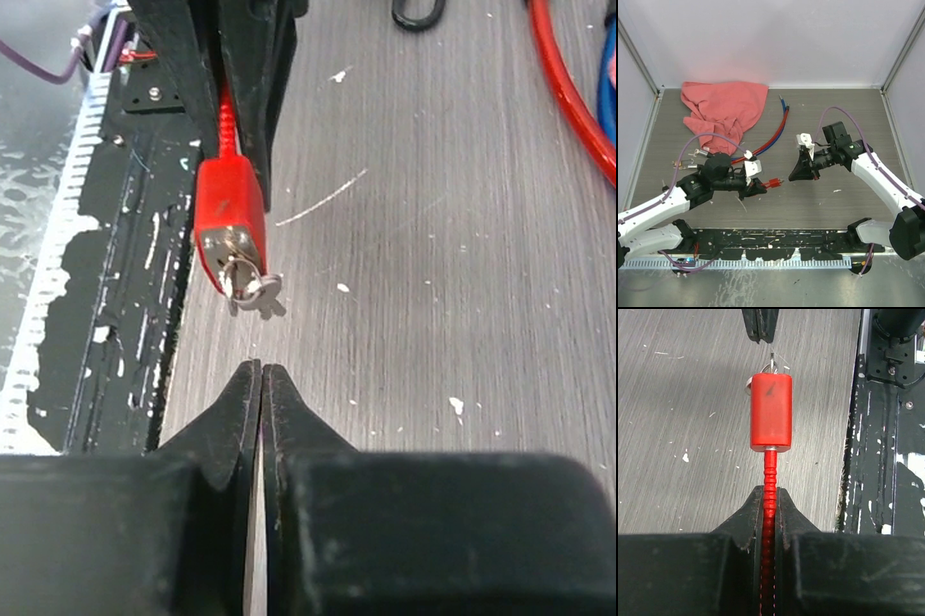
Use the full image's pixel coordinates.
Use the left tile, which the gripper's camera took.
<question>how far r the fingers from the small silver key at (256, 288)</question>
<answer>Distance from the claw tips to the small silver key at (256, 288) is estimated at 2.6 centimeters.</answer>
